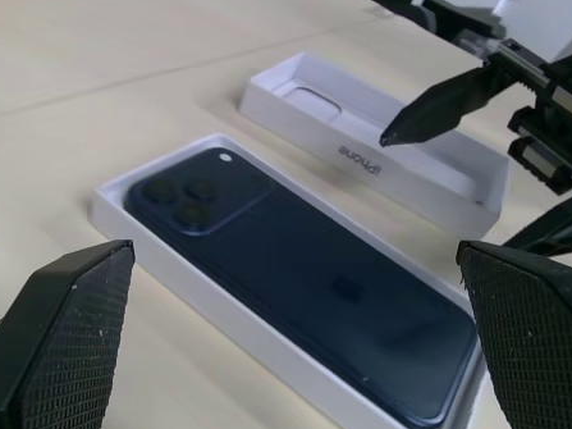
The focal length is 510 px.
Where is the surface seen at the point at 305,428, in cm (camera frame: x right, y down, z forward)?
(0.7, 7.6, 18.0)

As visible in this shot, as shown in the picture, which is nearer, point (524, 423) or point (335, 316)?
point (524, 423)

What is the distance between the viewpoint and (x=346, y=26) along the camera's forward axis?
56.9 cm

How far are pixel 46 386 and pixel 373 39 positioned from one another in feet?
1.845

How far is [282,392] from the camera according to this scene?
18.8cm

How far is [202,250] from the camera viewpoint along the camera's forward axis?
0.209m

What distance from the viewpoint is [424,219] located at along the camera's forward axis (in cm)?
31.7

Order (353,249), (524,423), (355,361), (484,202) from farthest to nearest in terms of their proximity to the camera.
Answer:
(484,202) → (353,249) → (355,361) → (524,423)

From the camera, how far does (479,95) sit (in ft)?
0.862

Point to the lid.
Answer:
(373, 137)

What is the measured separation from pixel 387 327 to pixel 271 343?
0.177 ft

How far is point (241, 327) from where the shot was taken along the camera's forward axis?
0.638 feet

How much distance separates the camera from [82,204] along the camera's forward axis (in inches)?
8.74

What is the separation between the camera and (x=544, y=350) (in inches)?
3.03

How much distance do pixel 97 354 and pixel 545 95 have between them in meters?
0.226

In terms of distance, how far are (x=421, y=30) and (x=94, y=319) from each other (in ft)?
2.232

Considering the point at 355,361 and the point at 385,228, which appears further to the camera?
the point at 385,228

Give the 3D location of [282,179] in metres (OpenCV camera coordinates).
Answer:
(-0.002, -0.019, 0.270)
